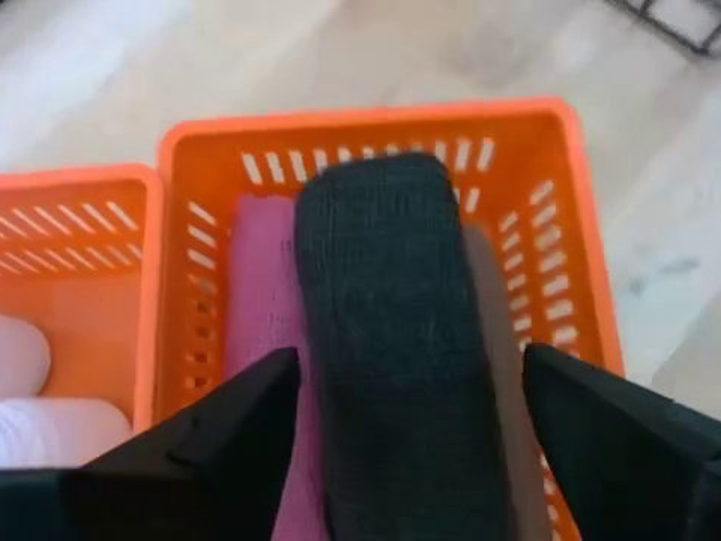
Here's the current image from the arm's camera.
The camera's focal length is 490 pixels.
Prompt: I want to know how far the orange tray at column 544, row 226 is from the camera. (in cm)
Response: 13.7 cm

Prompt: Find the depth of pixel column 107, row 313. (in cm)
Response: 17.8 cm

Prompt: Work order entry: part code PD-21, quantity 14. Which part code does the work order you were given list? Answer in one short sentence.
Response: The part code listed is PD-21.

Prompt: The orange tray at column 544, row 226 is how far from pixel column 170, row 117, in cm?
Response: 15.3 cm

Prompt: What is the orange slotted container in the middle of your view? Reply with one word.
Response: Basket

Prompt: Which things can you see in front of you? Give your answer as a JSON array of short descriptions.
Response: ["orange slotted baskets", "black fabric-like item", "pink fabric-like item", "brown item", "white rounded items", "black gripper fingers", "black wire object"]

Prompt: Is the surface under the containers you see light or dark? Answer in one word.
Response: Light

